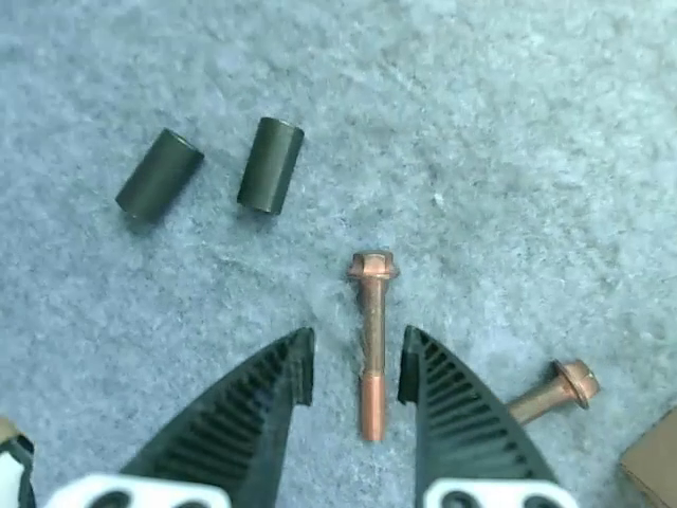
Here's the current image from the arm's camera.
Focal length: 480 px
camera distance: the surface at (189, 127) less than the surface at (273, 453)?
Answer:
no
Next, the distance between the surface at (472, 324) and the surface at (189, 127). Answer in cm.
Answer:
Roughly 13.8 cm in a straight line.
Depth estimate for the surface at (472, 324), please. Answer in cm.
Answer:
Maybe 19.2 cm.
farther from camera: the surface at (108, 343) or the surface at (447, 425)?
Answer:
That would be the surface at (108, 343).
Distance of the surface at (598, 140) from the lens? Answer in cm.
Answer:
18.9 cm from the camera.
Say the depth of the surface at (657, 95). Answer in cm.
Answer:
Depth: 18.9 cm.
How far is the surface at (108, 343) located from the surface at (598, 140)? Answer in cm.
Answer:
I get 21.3 cm.
